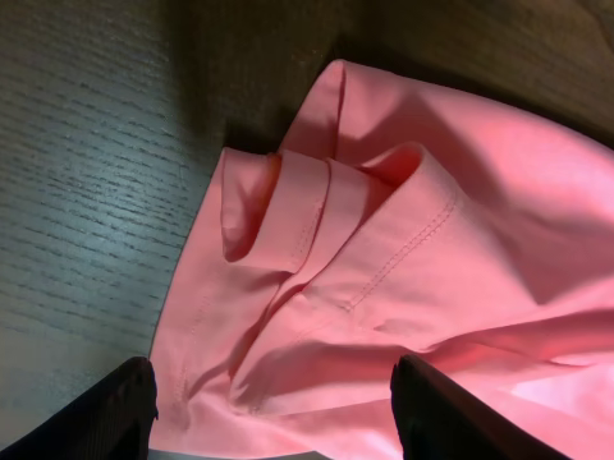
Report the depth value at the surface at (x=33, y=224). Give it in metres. The depth is 0.148 metres.
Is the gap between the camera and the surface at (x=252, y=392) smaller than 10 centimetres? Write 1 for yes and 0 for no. 0
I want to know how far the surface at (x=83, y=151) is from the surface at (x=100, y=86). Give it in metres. ~0.024 metres
